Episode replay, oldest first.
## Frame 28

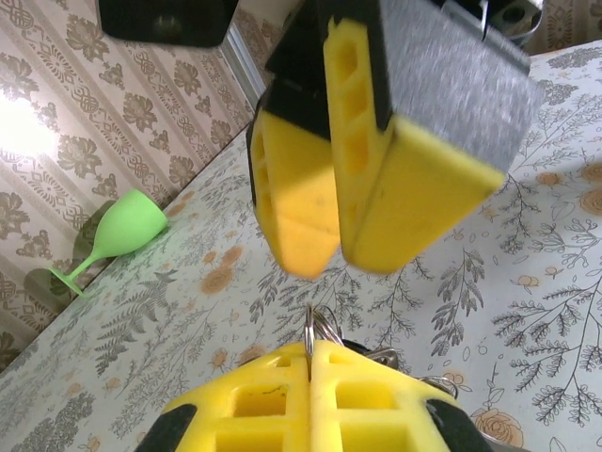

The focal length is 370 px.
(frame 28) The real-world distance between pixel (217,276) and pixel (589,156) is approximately 16.5 inches.
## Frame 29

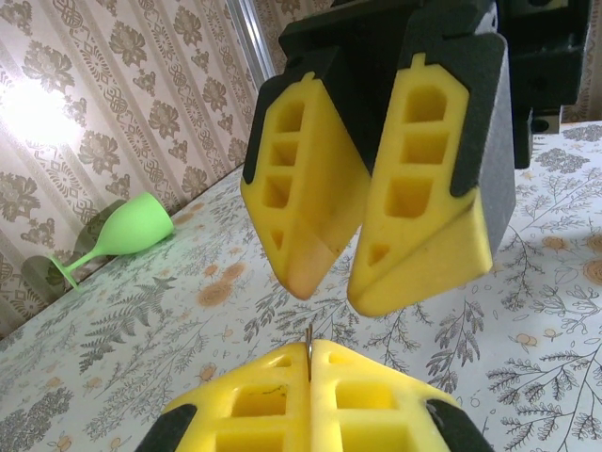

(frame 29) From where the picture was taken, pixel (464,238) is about 3.3 inches away.
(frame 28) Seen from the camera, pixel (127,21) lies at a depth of 4.6 inches.
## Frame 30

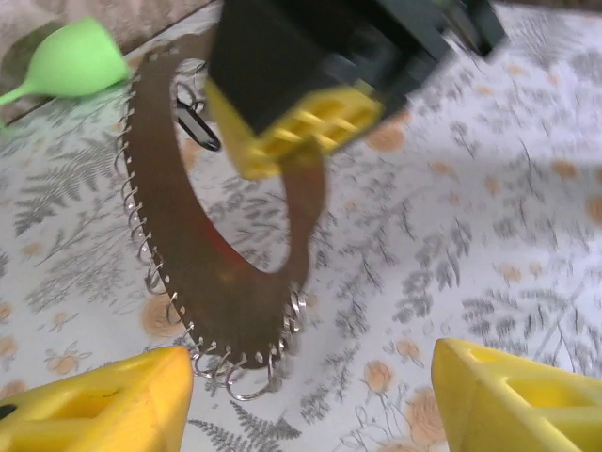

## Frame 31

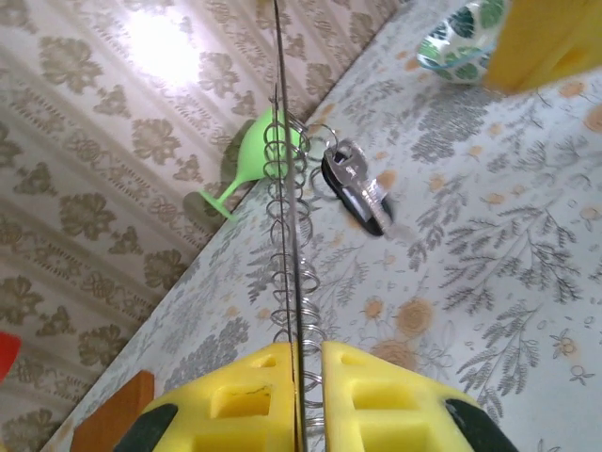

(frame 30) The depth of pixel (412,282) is 10.7 inches.
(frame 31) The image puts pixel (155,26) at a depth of 20.0 inches.
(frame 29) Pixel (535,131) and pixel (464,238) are 2.9 inches apart.
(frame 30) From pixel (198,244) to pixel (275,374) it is 4.5 inches.
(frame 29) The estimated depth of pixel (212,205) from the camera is 27.0 inches.
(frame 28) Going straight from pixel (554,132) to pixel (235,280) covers 15.6 inches.
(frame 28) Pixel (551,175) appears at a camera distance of 13.9 inches.
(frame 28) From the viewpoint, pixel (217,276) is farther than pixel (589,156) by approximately 4.1 inches.
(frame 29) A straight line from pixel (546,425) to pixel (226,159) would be 28.9 inches long.
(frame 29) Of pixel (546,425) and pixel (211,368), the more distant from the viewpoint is pixel (211,368).
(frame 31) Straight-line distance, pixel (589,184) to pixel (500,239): 2.8 inches.
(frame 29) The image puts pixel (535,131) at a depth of 5.1 inches.
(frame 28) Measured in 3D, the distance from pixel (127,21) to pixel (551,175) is 15.0 inches.
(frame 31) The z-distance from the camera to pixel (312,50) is 25.5 inches.
